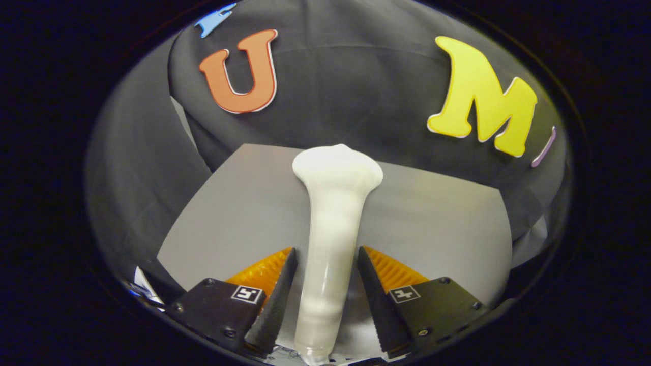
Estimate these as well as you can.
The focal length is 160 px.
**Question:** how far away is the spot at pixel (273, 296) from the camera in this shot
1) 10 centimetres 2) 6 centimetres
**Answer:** 2)

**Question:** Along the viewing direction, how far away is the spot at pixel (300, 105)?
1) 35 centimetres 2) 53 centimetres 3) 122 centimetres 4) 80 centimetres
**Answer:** 1)

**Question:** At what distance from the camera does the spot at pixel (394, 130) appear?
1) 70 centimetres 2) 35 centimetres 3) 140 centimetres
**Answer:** 2)

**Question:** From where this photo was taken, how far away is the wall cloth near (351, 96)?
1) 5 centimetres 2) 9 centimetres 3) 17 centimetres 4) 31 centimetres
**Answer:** 4)

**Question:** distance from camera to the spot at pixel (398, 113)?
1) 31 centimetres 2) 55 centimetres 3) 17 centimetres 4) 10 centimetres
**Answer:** 1)

